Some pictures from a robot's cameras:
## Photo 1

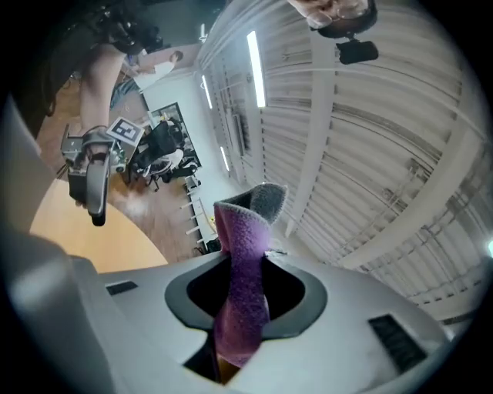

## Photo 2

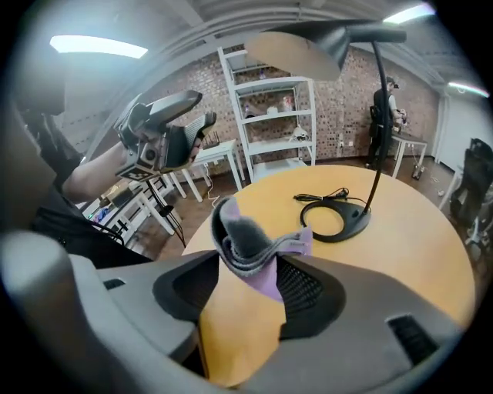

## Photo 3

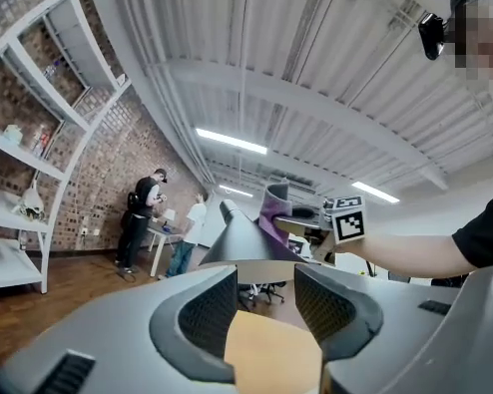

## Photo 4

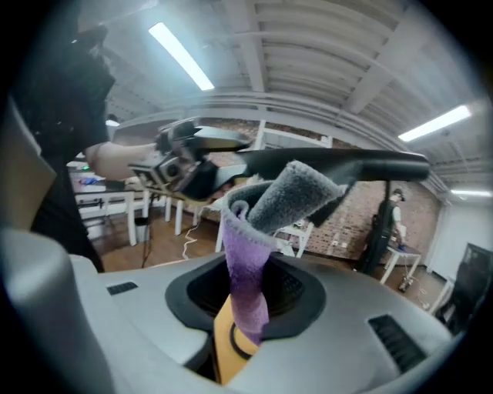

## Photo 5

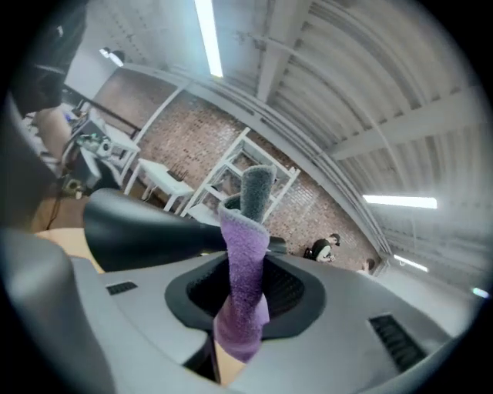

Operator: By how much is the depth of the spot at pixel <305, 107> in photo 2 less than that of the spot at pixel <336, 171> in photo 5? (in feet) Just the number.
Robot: 1.0
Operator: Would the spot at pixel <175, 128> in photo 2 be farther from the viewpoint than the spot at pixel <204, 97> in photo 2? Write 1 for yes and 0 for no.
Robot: 0
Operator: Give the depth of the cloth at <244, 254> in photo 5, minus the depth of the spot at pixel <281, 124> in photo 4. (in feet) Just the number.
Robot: -6.5
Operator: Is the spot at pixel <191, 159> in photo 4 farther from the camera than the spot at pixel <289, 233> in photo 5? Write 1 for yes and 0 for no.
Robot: 0
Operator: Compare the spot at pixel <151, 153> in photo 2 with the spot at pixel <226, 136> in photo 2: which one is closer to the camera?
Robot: spot at pixel <151, 153> in photo 2
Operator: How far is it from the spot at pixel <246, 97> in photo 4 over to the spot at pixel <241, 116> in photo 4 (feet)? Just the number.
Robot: 1.6
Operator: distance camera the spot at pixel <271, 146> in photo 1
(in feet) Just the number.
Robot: 9.0
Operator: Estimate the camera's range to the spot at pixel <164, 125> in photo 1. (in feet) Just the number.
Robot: 4.2
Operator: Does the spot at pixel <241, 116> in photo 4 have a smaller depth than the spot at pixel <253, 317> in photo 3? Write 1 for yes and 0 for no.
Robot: 0
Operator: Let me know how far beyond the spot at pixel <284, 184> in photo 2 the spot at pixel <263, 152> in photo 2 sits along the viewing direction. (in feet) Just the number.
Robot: 3.4
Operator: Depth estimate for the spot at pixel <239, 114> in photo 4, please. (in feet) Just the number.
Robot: 7.3
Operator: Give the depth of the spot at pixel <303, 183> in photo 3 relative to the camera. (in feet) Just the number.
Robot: 13.2
